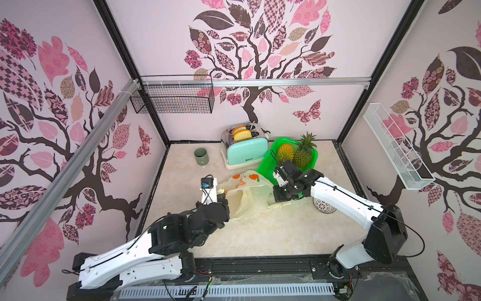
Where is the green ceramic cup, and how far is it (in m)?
(201, 154), 1.080 m
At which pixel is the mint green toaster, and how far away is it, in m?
(246, 153), 0.986 m
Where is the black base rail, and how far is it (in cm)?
(241, 270), 76.3 cm
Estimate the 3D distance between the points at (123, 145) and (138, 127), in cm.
15.5
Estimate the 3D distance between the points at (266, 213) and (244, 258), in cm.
23.0
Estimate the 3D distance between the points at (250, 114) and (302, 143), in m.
0.365
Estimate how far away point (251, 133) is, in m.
1.017
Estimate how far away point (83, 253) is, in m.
0.437
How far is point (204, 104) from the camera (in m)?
0.858
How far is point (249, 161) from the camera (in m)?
1.077
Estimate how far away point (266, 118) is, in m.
1.153
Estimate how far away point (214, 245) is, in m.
0.823
